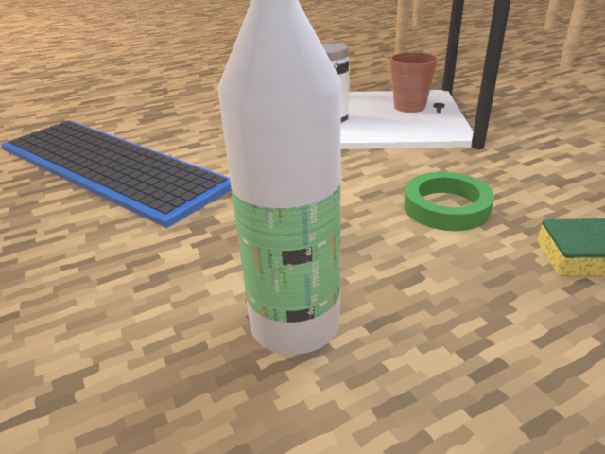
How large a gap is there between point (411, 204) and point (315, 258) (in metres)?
0.262

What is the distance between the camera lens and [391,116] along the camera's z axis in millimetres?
881

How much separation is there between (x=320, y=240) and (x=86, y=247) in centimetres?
35.0

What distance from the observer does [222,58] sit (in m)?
1.301

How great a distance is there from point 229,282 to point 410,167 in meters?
0.351

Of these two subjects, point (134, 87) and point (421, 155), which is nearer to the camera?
point (421, 155)

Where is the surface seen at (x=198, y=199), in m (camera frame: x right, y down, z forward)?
(-0.138, -0.037, 0.655)

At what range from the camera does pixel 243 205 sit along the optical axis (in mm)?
371

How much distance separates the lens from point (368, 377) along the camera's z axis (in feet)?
1.372

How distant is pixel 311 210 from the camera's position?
364 mm

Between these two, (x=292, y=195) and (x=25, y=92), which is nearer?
(x=292, y=195)

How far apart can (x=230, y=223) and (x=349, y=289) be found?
19.5 centimetres

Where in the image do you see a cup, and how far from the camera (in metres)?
[412, 79], 0.852 metres

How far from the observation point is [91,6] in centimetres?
208.5

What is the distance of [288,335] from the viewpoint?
16.92 inches

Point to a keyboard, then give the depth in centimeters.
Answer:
[121,171], 72.6 centimeters

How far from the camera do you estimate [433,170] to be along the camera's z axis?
72.6 centimetres

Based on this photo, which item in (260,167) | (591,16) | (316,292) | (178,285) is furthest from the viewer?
(591,16)

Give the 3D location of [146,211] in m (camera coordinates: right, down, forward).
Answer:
(-0.201, -0.020, 0.635)
